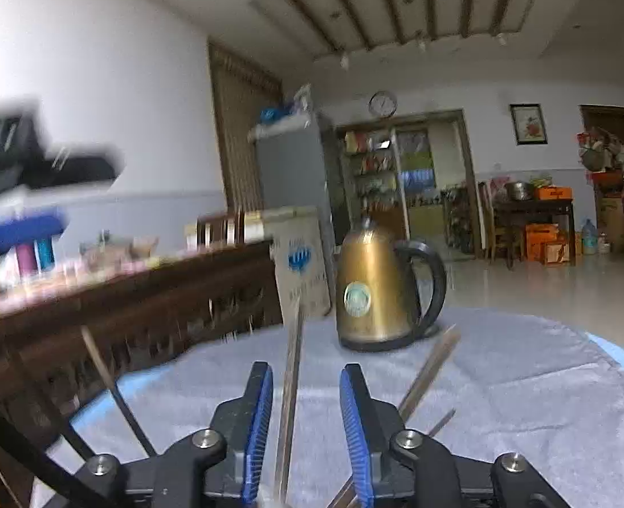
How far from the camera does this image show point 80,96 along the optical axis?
4.713 ft

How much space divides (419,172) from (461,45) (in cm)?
190.9

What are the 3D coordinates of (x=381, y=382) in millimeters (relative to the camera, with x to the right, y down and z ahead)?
(102, 184, 475)

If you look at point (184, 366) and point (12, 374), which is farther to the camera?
point (184, 366)

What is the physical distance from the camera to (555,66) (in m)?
3.410

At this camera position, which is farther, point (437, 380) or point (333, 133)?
point (333, 133)

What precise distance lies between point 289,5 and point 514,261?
3686mm

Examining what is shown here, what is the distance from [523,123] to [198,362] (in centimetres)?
482.6

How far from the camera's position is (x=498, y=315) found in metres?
0.643

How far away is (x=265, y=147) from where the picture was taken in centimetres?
319.5

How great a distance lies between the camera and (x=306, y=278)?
8.229 feet

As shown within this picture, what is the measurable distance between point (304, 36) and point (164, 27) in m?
1.651

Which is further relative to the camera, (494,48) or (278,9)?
(494,48)

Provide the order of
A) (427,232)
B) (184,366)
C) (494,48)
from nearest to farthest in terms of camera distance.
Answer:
1. (184,366)
2. (494,48)
3. (427,232)

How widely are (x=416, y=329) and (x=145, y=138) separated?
6.582ft

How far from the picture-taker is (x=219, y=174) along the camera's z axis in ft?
8.821

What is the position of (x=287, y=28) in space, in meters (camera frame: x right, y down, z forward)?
(-0.231, -2.295, 3.020)

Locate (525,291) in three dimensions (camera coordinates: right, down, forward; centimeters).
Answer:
(183.9, 29.3, 260.1)

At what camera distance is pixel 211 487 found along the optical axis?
0.207 feet

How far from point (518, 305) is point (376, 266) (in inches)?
89.83

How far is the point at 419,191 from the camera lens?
4751 mm

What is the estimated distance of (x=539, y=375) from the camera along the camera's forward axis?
0.387 meters

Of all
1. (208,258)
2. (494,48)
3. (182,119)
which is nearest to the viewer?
(208,258)
